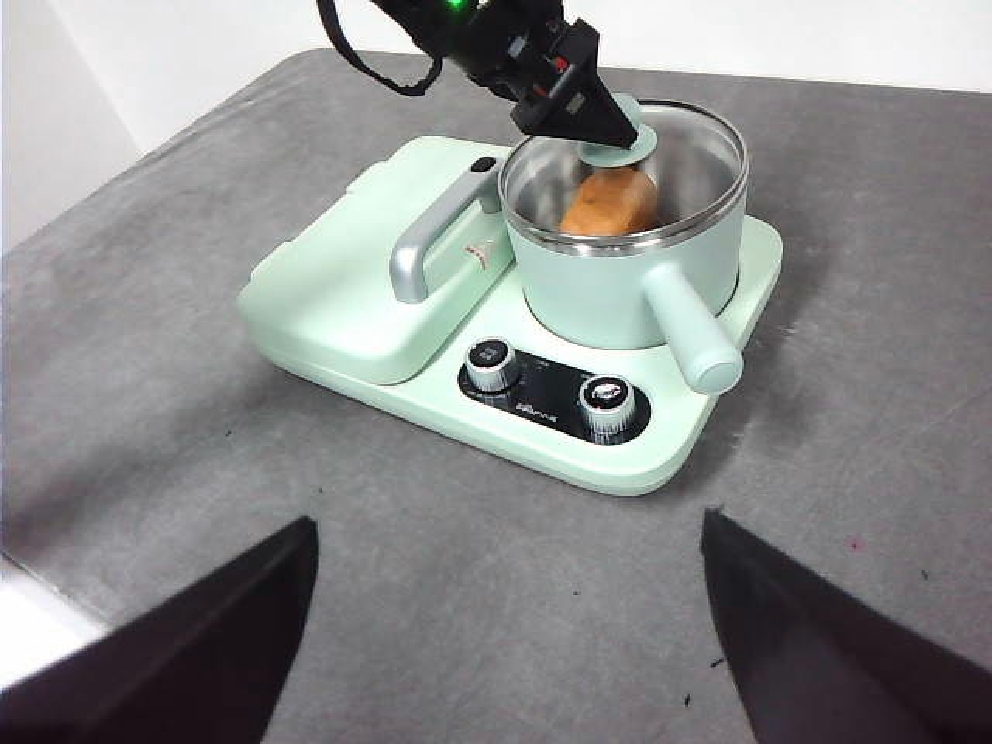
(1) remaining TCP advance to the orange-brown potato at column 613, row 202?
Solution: 342 mm.
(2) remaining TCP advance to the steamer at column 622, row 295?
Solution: 310 mm.
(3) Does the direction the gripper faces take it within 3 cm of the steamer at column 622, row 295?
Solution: No.
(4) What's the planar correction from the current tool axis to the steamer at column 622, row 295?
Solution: Right by 69 mm, down by 40 mm.
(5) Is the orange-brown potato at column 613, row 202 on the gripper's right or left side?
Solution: Right.
